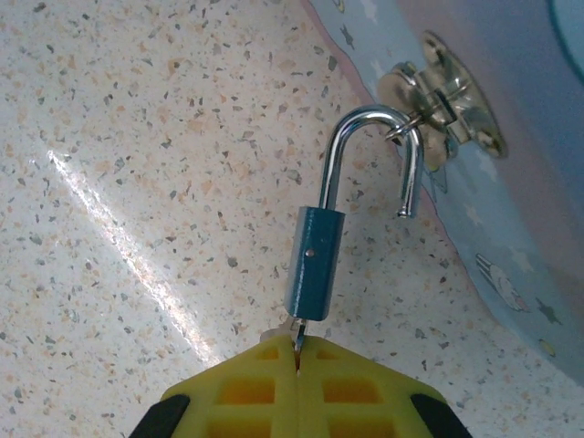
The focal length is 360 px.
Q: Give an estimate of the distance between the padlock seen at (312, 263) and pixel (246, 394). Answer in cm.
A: 3.0 cm
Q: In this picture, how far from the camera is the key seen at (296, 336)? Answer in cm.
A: 8.7 cm
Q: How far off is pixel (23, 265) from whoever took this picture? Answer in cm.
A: 12.7 cm
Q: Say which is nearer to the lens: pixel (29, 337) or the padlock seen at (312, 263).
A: The padlock seen at (312, 263)
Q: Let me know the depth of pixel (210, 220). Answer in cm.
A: 12.3 cm
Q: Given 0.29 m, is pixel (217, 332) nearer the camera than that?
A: Yes
